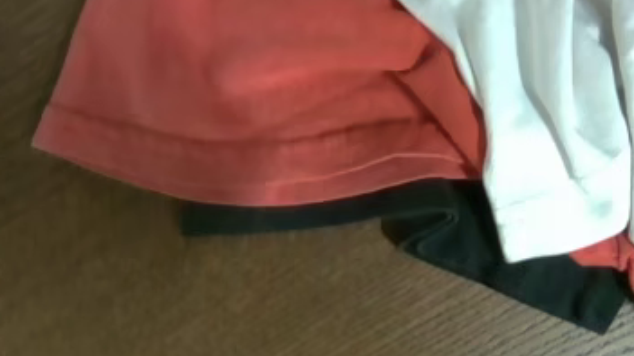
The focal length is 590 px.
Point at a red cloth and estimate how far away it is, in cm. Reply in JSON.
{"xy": [262, 91], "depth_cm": 19.6}
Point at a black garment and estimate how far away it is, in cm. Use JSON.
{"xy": [438, 226], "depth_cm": 19.6}
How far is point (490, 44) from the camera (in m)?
0.179
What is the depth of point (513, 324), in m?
0.208
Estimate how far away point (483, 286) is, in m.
0.207
